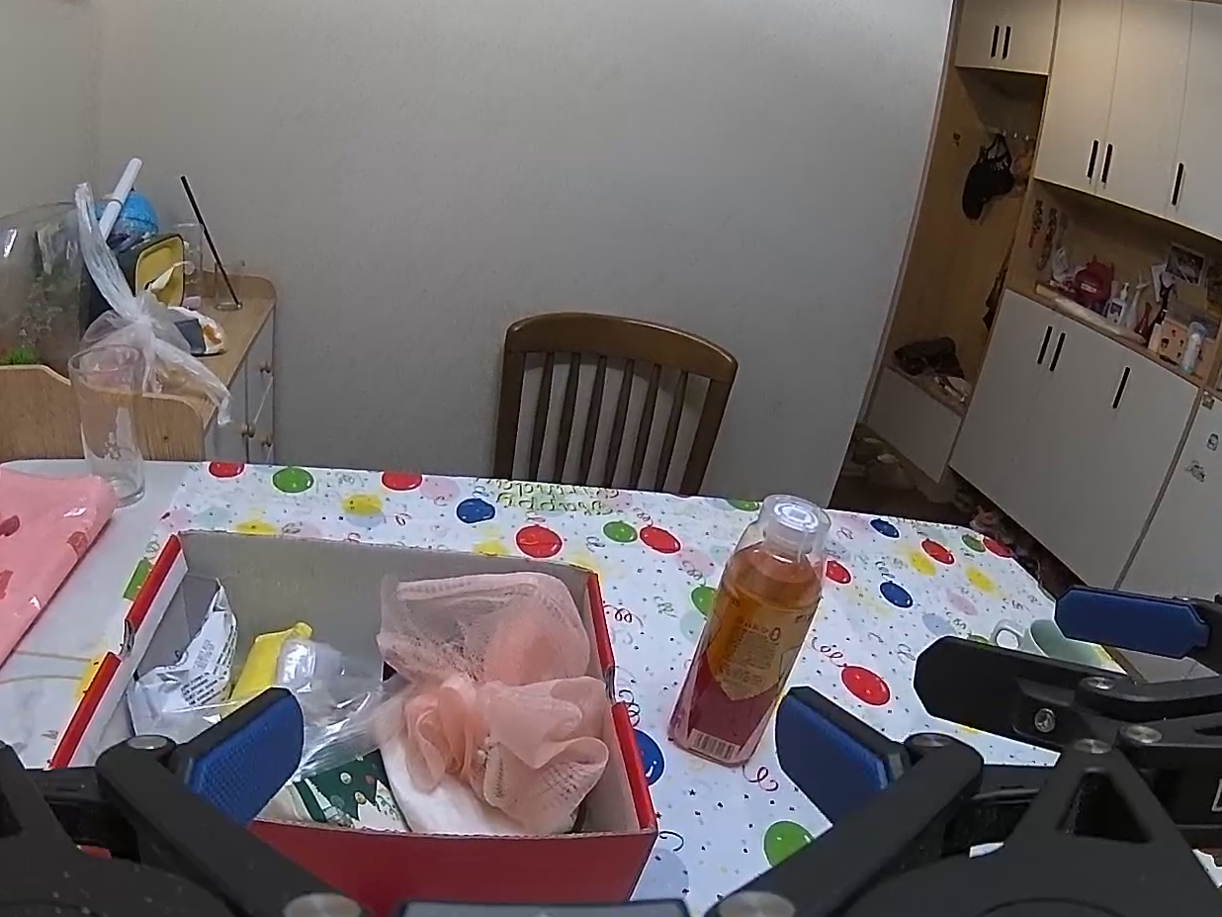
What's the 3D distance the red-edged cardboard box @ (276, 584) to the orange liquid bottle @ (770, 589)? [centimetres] 30.6
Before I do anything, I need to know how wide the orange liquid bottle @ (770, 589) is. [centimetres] 6.0
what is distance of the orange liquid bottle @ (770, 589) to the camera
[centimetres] 41.5
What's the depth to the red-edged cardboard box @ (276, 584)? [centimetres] 45.5
